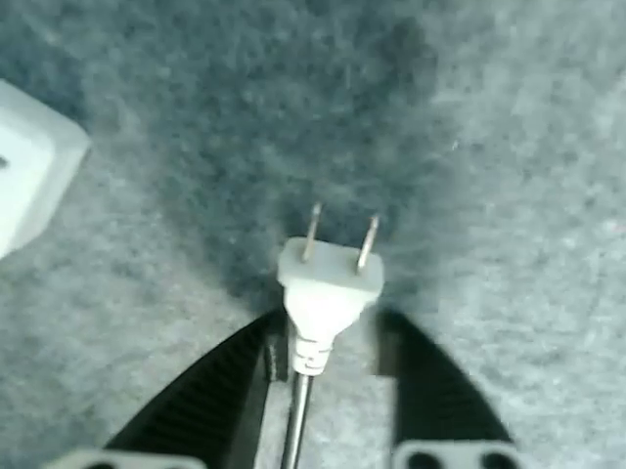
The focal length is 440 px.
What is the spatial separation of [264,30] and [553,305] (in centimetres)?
10.5

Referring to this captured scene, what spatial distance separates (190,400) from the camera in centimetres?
9.1

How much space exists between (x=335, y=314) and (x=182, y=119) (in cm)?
5.9

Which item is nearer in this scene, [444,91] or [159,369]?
[444,91]

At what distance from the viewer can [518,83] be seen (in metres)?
0.100

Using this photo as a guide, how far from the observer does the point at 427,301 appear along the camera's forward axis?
0.126 m

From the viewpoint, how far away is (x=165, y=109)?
10.5cm

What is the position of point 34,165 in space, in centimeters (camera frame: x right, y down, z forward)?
(-6.3, -1.5, 9.5)

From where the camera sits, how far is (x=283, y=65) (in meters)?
0.100

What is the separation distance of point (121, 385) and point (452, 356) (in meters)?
0.105

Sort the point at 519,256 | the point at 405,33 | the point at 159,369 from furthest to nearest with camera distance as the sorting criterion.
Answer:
the point at 159,369 > the point at 519,256 > the point at 405,33

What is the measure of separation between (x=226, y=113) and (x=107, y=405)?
0.351ft

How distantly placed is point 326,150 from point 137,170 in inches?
1.89

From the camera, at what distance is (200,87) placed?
103 mm

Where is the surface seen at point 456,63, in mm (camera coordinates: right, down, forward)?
(29, -38, 99)

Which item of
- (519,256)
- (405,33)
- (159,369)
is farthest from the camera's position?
(159,369)

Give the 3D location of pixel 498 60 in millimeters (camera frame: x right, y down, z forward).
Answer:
(38, -39, 98)

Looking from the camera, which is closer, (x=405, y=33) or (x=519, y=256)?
(x=405, y=33)

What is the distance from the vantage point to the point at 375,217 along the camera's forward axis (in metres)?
0.115

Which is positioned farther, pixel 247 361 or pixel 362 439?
pixel 362 439

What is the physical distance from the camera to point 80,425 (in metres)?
0.151

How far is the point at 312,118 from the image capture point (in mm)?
105

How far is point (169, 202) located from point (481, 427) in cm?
8.9
